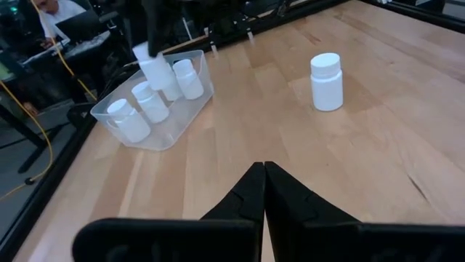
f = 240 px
How far does the white pill bottle at <325, 62> extend at its longest?

7.7 centimetres

As seen in the photo, which lies farther from the camera: the cap at <120, 108> or the white pill bottle at <325, 62>?

the cap

